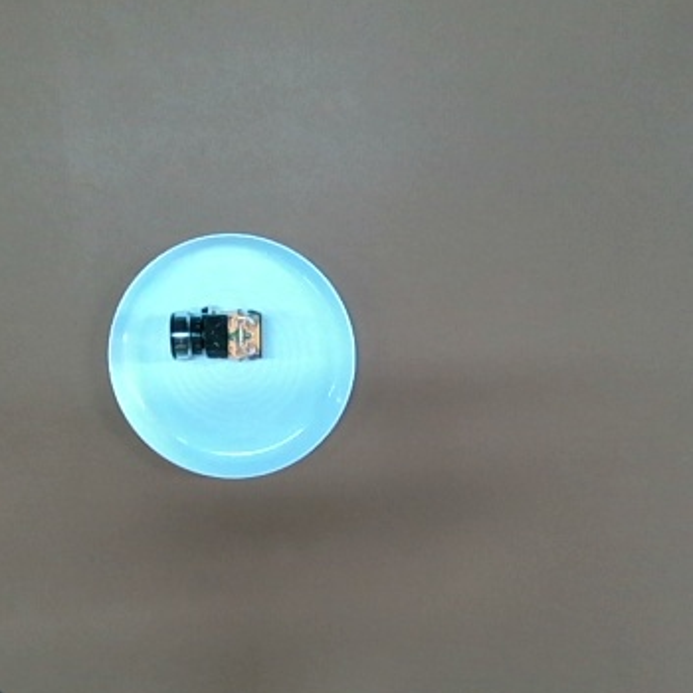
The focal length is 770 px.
Q: Which side of the frame, left or right, holds the orange switch?
(a) left (b) right
A: (a) left
Q: In the picture, is moving to the orange switch from the centre a move away from or towards the right edge?
(a) away from (b) towards
A: (a) away from
Q: For the pale blue plate at x=242, y=426 to come early in a sideways sweep across the picture, which side should the sweep start on, left or right?
(a) right (b) left
A: (b) left
